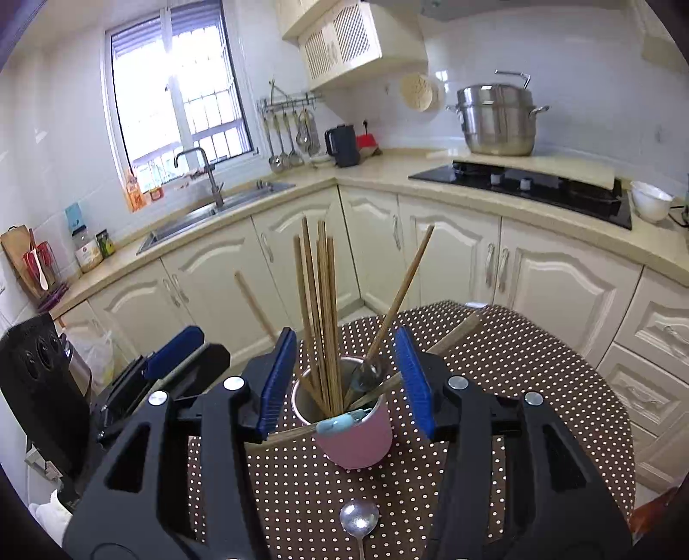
The camera sees the metal utensil at <366, 375> at a depth of 8.5 in.
The brown polka-dot table at <517, 366> and the pink cup at <360, 440> sit about 9.4 in from each other.
The vector from the light blue handled utensil at <340, 424> to the metal utensil at <366, 375> has a length of 3.6 in.
